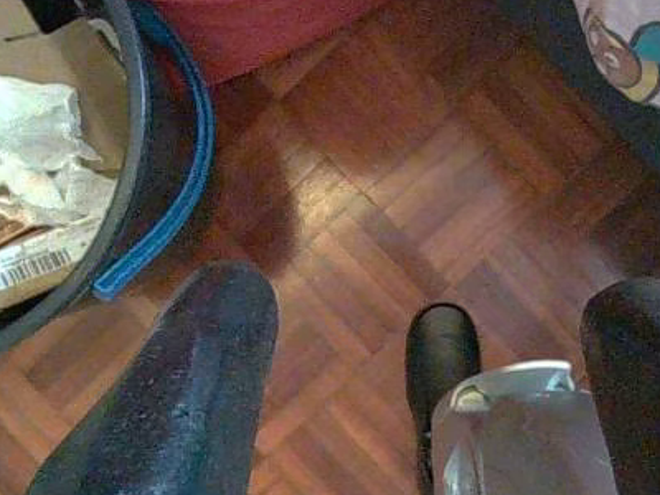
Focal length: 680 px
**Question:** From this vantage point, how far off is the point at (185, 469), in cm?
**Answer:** 6.1 centimetres

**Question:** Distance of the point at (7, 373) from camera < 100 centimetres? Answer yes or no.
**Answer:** yes

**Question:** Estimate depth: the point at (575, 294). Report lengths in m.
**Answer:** 0.610 metres

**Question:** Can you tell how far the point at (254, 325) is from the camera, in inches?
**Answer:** 3.4 inches

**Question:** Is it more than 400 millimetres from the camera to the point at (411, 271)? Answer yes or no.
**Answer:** yes

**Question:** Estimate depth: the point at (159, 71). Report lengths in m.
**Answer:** 0.380 metres

